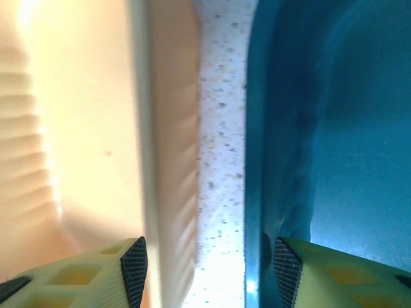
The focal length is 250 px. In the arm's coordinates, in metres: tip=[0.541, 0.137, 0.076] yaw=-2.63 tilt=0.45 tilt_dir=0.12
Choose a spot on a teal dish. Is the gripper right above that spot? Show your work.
Teal dish: pixel (347, 128)
Spot straight below the gripper: (251, 188)
Error right in the image ≈ 0.044 m
Error up in the image ≈ 0.038 m
Image right, in the arm's axes = (cos(yaw), sin(yaw)) = (cos(-2.63), sin(-2.63)) = (-0.872, -0.490)
Image up, in the arm's axes = (-sin(yaw), cos(yaw)) = (0.490, -0.872)
Move = error right · image right + error up · image up = 0.044 · (-0.872, -0.490) + 0.038 · (0.490, -0.872) = (-0.020, -0.055) m
New position = tip + move = (0.541, 0.137) + (-0.020, -0.055) = (0.521, 0.082) m
Length of the move = √((-0.020)² + (-0.055)²) = 0.059 m
Lined up (within 0.02 m)? 0.059 ≥ 0.02, so no
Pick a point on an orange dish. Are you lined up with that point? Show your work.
Orange dish: pixel (78, 128)
Spot straight below the gripper: (251, 188)
Error right in the image ≈ -0.133 m
Error up in the image ≈ 0.027 m
Image right, in the arm's axes = (cos(yaw), sin(yaw)) = (cos(-2.63), sin(-2.63)) = (-0.872, -0.490)
Image up, in the arm's axes = (-sin(yaw), cos(yaw)) = (0.490, -0.872)
Move = error right · image right + error up · image up = -0.133 · (-0.872, -0.490) + 0.027 · (0.490, -0.872) = (0.129, 0.042) m
New position = tip + move = (0.541, 0.137) + (0.129, 0.042) = (0.670, 0.179) m
Length of the move = √(0.129² + 0.042²) = 0.136 m
Lined up (within 0.02 m)? 0.136 ≥ 0.02, so no
